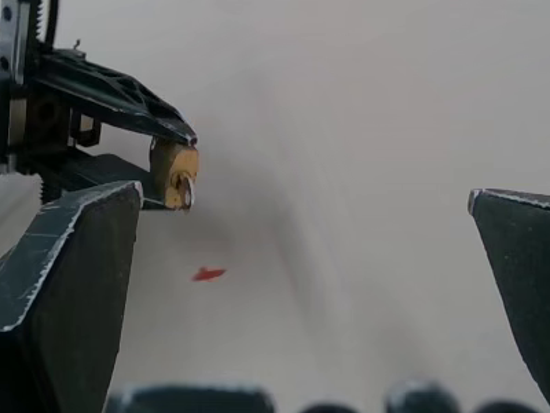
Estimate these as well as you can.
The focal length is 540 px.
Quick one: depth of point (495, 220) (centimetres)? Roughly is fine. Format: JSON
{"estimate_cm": 10}

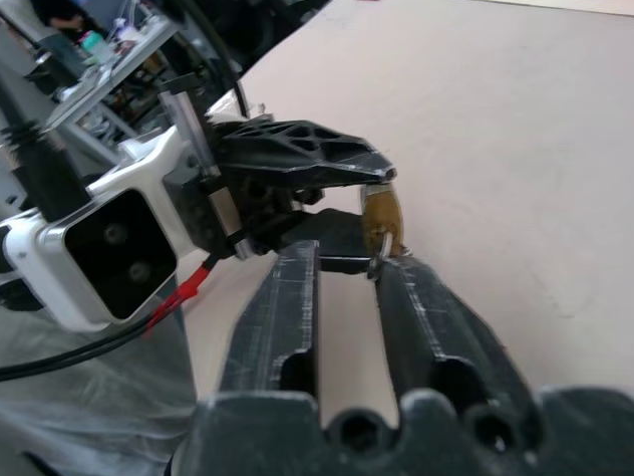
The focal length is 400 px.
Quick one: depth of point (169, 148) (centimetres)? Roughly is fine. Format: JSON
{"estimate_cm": 16}

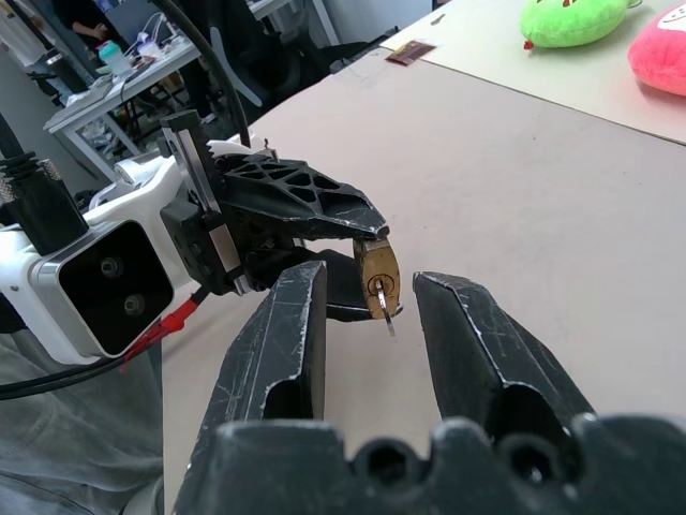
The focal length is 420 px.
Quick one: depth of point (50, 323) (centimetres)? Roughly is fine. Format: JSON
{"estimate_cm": 14}

